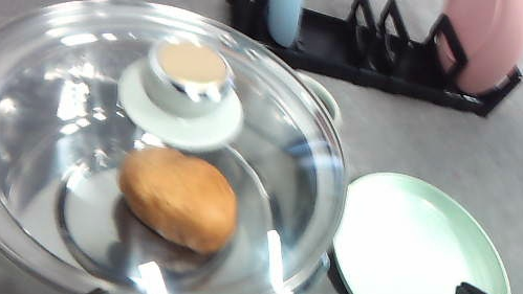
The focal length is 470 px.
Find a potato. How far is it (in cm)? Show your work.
Pixel: (176, 191)
Endpoints: (120, 172), (236, 221)
Size in the image = √((236 - 120)² + (221 - 172)²) = 126 px
True size ≈ 8.7 cm
Distance from the camera = focal length · true size / size in the image = 470 · 8.7 / 126 = 32.5 cm
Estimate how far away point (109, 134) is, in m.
0.38
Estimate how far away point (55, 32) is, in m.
0.32
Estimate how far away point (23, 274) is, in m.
0.23
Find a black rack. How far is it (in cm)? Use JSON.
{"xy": [357, 50], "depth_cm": 66.8}
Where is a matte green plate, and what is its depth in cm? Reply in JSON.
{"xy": [409, 244], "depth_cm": 51.8}
